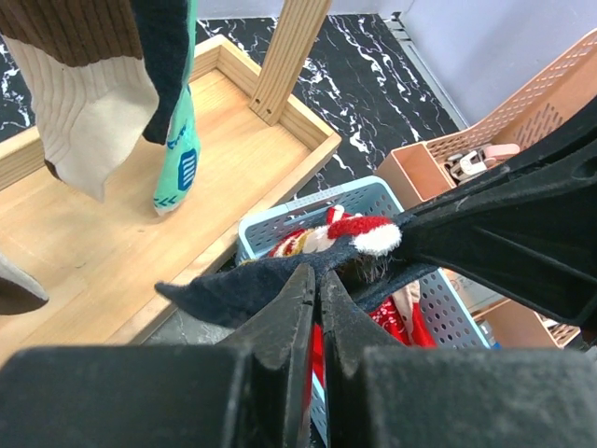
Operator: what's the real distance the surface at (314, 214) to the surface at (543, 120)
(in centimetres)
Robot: Looks like 44.8 centimetres.
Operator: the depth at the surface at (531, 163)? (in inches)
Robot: About 5.7 inches.
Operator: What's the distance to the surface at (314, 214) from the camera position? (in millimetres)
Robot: The camera is 503 millimetres from the surface at (314, 214).
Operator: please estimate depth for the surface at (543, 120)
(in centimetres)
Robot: I'd say 65.1 centimetres.
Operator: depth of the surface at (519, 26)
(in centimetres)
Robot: The surface at (519, 26) sits about 67.5 centimetres away.
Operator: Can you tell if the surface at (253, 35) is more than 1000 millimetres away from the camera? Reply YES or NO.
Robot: NO
